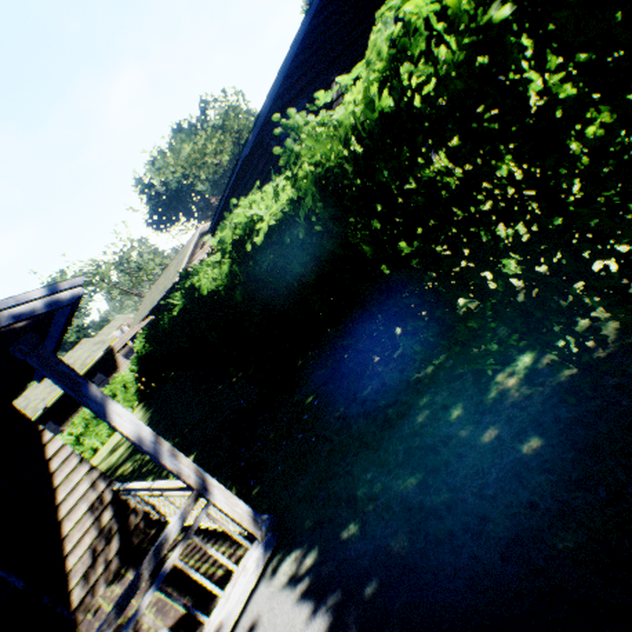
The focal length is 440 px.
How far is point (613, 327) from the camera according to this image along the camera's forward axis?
147 inches

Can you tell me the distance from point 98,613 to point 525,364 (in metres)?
8.08

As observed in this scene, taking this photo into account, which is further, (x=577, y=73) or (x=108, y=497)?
(x=108, y=497)

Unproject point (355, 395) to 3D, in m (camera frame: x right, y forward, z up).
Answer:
(0.59, 6.60, -1.16)

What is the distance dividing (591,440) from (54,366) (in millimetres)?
4894

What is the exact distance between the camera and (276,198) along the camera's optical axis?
4496mm

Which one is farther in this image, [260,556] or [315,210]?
[260,556]

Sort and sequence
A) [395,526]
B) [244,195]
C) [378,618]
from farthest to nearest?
[244,195] > [395,526] > [378,618]

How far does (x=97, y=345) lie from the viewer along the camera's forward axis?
39775mm

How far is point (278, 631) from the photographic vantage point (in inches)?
169

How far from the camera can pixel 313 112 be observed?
13.9 metres

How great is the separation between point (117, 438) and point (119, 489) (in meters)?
18.7

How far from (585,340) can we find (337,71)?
13.9 m

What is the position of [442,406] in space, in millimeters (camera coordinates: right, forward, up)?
(1378, 4808, -967)

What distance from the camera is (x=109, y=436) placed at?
29429mm

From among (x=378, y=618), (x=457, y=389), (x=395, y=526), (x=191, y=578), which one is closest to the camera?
(x=378, y=618)

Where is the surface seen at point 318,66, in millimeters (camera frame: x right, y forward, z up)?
(83, 13947, 8125)

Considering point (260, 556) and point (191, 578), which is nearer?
point (260, 556)

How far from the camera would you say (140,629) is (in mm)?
6223

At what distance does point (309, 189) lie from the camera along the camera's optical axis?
3.53 meters

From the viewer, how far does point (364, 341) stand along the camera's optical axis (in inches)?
219

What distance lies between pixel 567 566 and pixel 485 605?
23.9 inches

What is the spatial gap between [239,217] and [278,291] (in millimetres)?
1497
